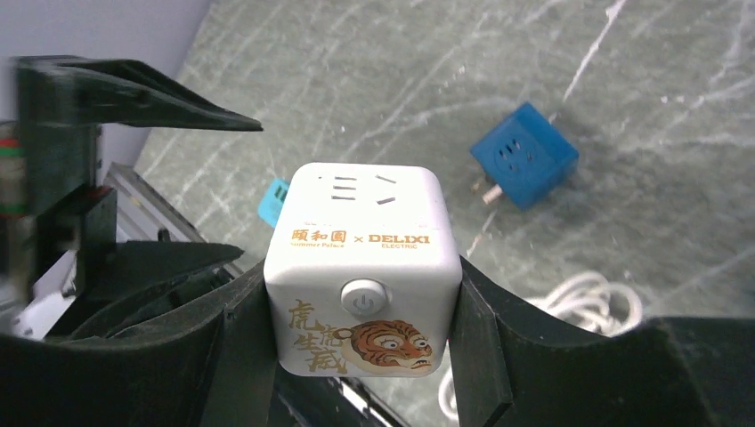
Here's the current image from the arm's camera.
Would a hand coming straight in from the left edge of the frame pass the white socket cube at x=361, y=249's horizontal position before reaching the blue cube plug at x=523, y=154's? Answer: Yes
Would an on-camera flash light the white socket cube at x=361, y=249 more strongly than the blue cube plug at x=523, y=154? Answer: Yes
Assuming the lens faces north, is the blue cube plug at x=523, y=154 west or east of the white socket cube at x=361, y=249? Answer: East
